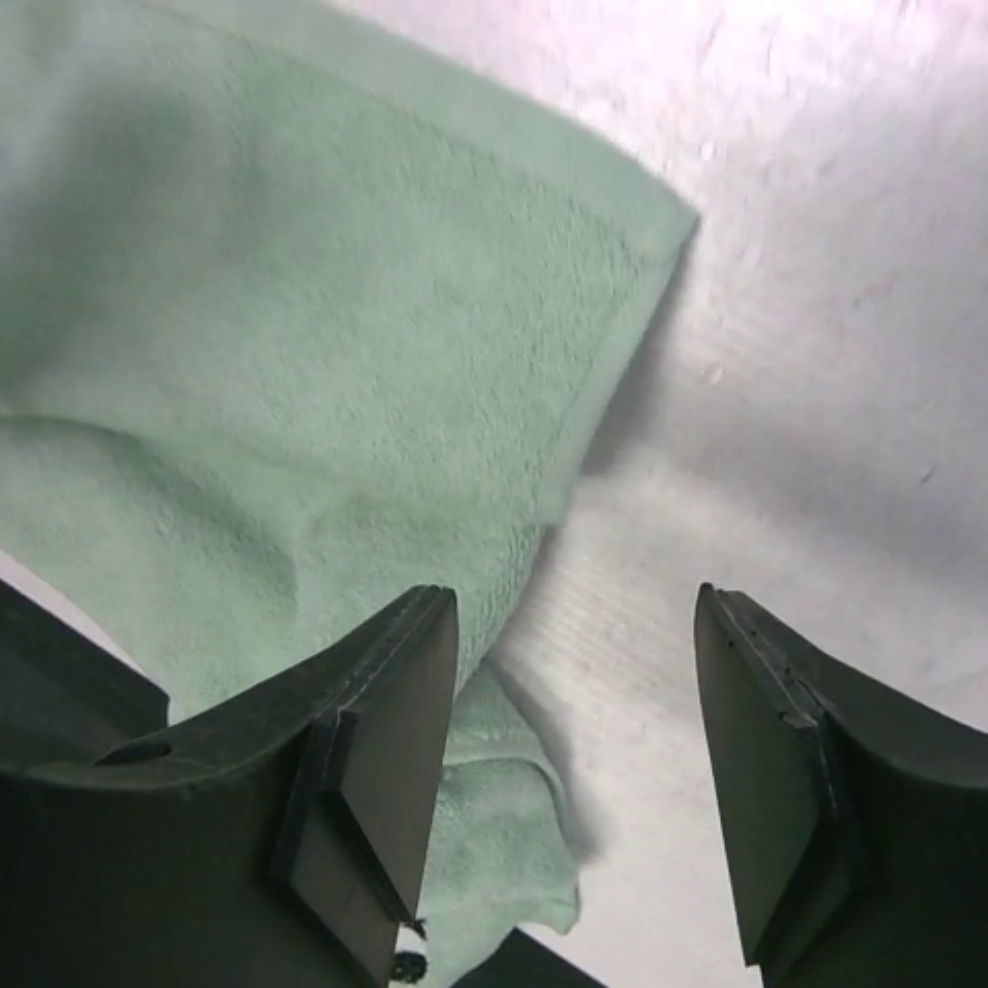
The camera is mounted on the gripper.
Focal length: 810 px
<question>The green towel at (289,303): how far in front of the fingers, along the direction the hand points? Roughly is fine.</question>
<answer>The green towel at (289,303): 0.10 m.</answer>
<question>What's the lateral misalignment of the green towel at (289,303) relative to the jaws? Roughly is fine.</question>
<answer>0.08 m left.</answer>
